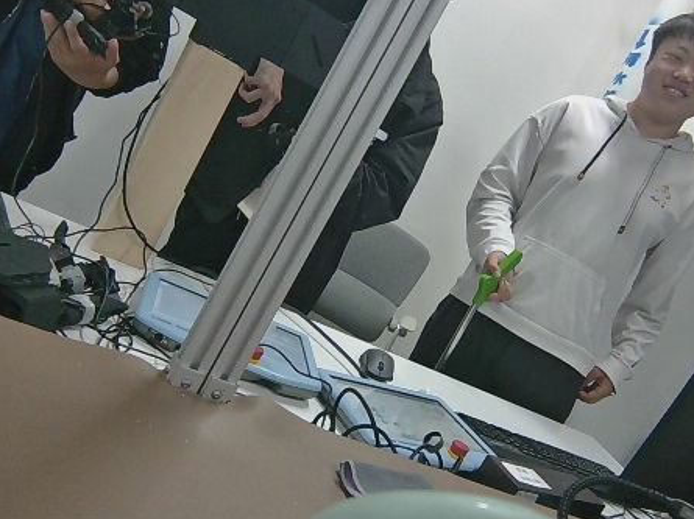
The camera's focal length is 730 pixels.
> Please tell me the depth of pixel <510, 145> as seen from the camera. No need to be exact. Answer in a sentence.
The distance between the lens and pixel <510, 145> is 188 cm.
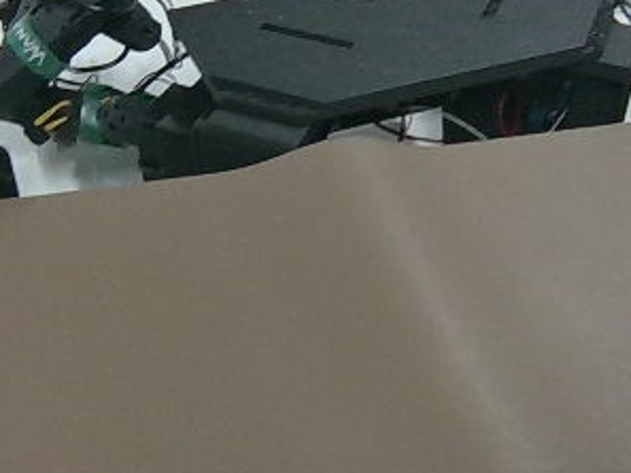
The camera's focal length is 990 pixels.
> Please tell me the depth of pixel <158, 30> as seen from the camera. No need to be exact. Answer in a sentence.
The distance between the lens and pixel <158, 30> is 64 cm.
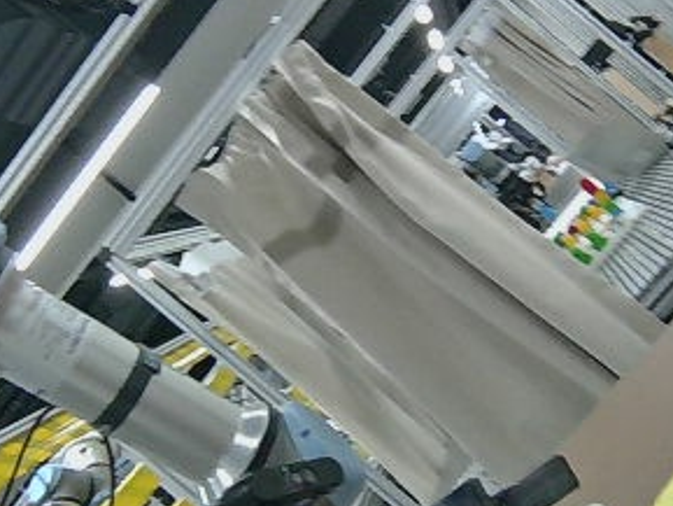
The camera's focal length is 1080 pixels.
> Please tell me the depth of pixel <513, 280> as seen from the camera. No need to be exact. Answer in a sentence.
The distance between the lens and pixel <513, 280> is 209 cm.
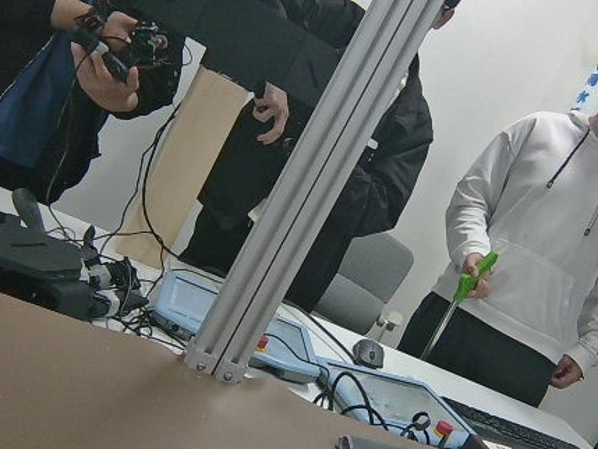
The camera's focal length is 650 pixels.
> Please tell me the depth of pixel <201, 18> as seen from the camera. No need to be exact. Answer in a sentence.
The distance between the lens and pixel <201, 18> is 120 cm.
